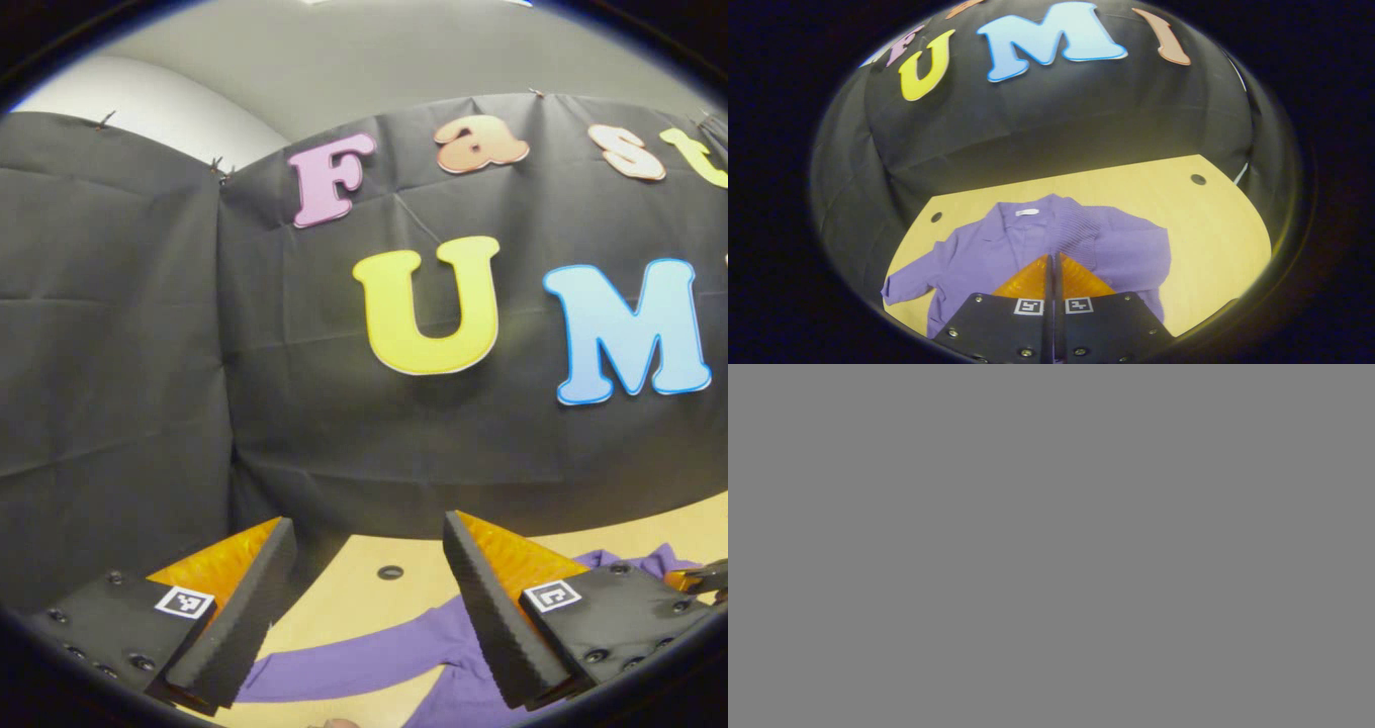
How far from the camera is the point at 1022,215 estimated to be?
1.250 ft

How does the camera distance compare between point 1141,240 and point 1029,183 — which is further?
point 1029,183

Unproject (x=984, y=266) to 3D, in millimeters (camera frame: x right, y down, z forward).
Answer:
(-135, 181, 268)

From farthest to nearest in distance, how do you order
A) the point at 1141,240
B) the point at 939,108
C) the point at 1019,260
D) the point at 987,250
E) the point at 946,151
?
the point at 946,151 > the point at 939,108 > the point at 987,250 > the point at 1019,260 > the point at 1141,240

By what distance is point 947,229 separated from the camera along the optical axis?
39.1 centimetres

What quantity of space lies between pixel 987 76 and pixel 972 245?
0.487 m

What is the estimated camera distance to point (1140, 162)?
48.3 centimetres

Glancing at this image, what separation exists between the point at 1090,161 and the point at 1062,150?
0.098 meters

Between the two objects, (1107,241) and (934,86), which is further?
(934,86)

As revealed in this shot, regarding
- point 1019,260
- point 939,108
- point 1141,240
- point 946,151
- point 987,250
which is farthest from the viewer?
point 946,151

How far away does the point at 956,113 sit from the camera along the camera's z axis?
1.259 feet

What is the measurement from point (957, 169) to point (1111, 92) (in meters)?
0.571

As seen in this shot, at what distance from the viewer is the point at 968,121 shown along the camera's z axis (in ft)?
1.324

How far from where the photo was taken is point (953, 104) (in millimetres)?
364

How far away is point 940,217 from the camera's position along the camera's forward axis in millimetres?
446

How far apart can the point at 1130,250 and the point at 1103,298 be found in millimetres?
175

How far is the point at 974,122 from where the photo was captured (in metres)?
0.407

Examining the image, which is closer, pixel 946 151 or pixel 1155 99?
pixel 1155 99

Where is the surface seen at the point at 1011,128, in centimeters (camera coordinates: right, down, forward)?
(-11.5, -18.3, 41.7)

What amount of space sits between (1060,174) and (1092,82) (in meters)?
0.333

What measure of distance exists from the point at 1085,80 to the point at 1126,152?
27.5cm

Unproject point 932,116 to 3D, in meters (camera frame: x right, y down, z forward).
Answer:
(-0.403, -0.264, 0.384)

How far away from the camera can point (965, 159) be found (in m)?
0.491
